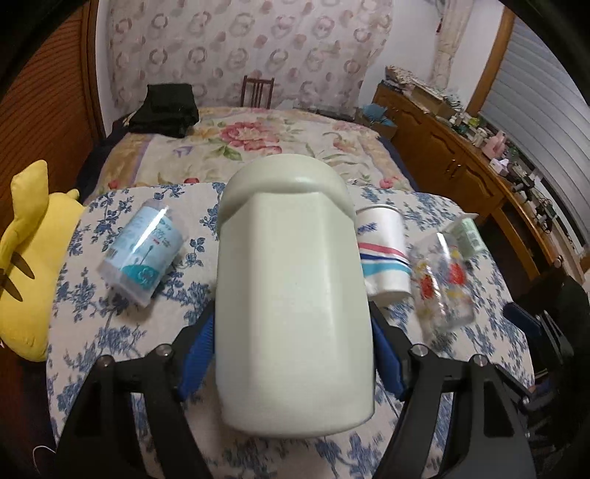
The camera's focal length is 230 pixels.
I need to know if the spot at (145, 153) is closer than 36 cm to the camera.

No.

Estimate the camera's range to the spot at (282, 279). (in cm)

8.3

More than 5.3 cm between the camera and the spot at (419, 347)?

Yes.

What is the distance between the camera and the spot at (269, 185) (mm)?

107

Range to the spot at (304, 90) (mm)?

1586

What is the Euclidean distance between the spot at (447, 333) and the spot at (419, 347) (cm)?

20.2

